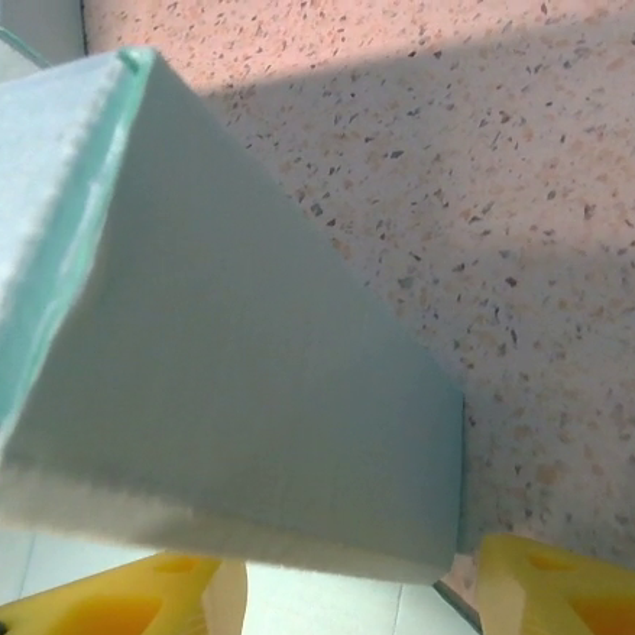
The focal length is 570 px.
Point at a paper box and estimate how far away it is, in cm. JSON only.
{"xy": [113, 300], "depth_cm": 4.9}
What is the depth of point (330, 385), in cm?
8.0
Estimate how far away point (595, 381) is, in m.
0.120
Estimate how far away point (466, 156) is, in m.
0.148
